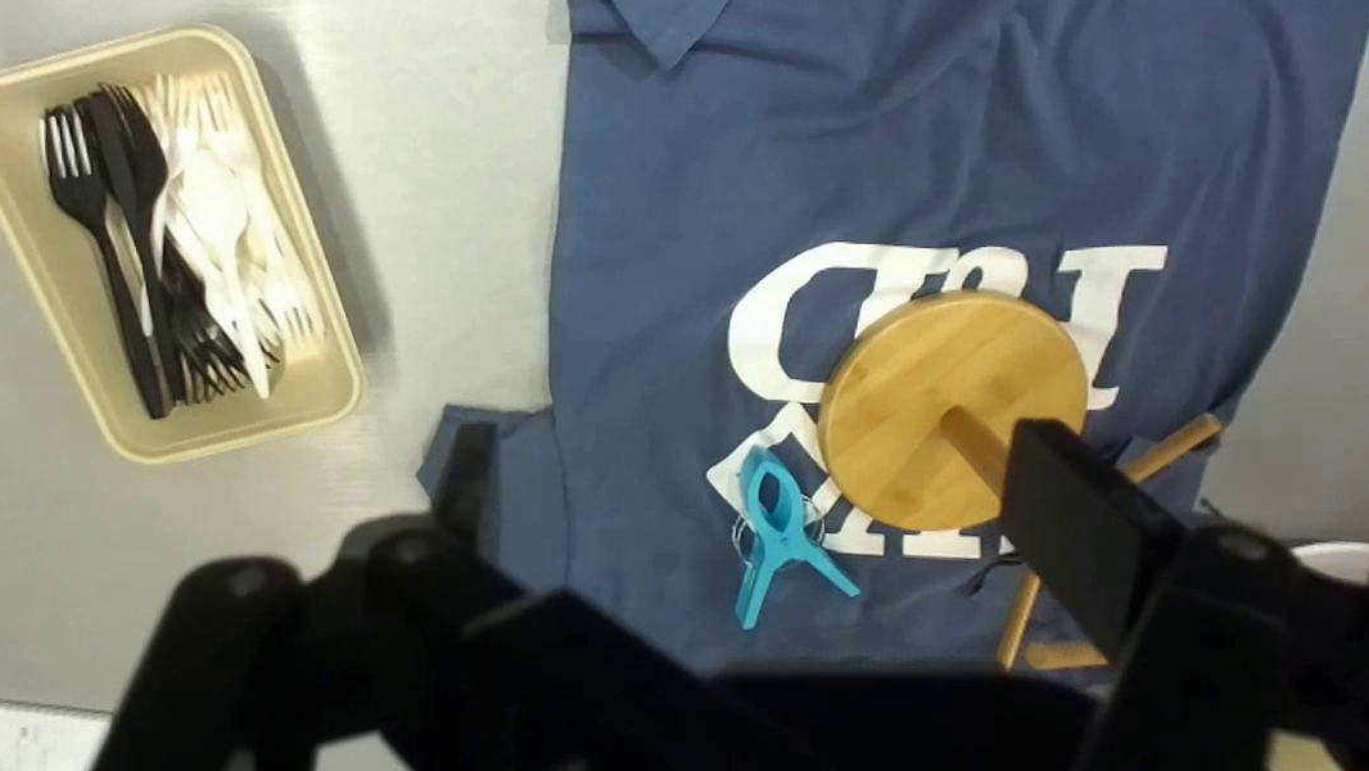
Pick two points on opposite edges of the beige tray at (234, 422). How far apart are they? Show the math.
True size ≈ 22.6 cm
Edges: (87, 48), (236, 447)
Size in pixels = √((236 − 87)² + (447 − 48)²) = 426 px
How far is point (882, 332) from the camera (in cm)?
57.3
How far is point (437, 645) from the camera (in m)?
0.10
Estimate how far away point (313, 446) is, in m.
0.60
